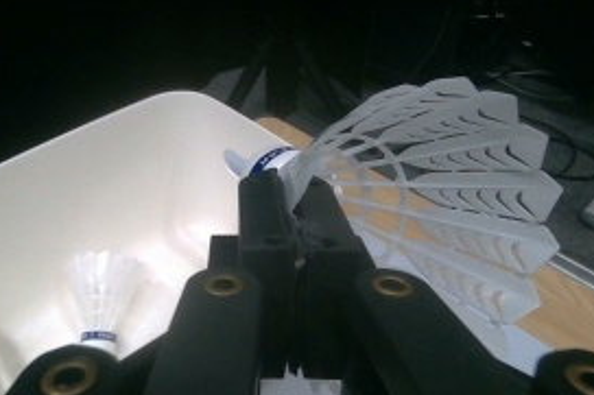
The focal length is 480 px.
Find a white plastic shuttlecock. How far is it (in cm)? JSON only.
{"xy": [105, 273], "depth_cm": 36.7}
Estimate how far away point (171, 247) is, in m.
0.439
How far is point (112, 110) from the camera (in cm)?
143.7
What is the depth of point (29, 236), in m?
0.350
